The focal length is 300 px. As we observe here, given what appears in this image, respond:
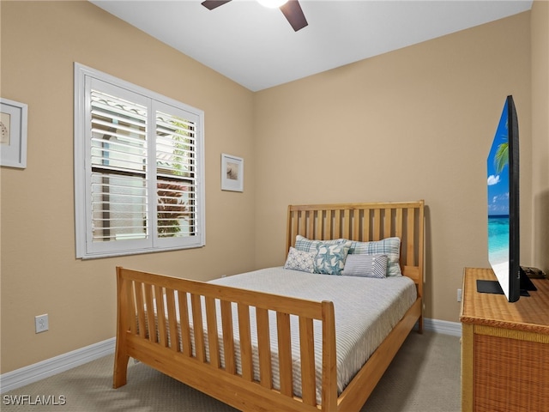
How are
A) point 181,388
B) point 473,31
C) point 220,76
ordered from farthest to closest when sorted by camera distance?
point 220,76
point 473,31
point 181,388

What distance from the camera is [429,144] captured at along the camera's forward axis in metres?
2.88

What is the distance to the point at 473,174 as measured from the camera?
2.67 metres

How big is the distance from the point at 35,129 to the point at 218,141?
176cm

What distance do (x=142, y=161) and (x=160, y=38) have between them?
1187mm

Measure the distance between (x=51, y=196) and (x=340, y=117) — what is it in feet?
9.18

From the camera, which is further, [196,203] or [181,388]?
[196,203]

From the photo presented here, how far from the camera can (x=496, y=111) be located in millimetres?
2607

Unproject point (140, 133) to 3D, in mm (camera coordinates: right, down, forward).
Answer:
(-1194, -645, 2678)

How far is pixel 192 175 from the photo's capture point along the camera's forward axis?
3203 millimetres

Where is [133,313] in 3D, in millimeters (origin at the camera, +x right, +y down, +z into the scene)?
(-890, 679, 1898)

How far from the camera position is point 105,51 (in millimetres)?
2443

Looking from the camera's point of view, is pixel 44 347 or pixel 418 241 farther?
pixel 418 241

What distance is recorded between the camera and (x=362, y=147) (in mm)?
3244

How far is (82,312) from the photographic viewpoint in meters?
2.27

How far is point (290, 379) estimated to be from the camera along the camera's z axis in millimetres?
1247

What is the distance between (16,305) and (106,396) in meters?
0.83

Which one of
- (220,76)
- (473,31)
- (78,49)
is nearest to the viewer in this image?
(78,49)

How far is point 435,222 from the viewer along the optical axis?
285 centimetres

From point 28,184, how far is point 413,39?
342 centimetres

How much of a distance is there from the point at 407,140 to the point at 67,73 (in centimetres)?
297

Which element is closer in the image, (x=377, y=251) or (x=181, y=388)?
(x=181, y=388)

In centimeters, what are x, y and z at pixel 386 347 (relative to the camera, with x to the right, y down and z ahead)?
(66, 83, 178)
